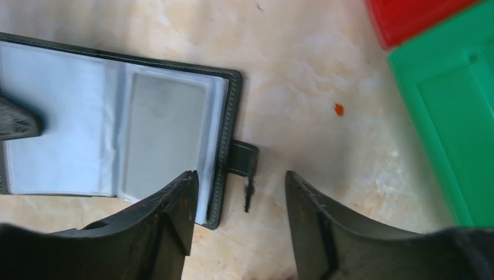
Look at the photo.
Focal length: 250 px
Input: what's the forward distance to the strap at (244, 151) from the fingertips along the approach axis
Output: Still 1.6 cm.
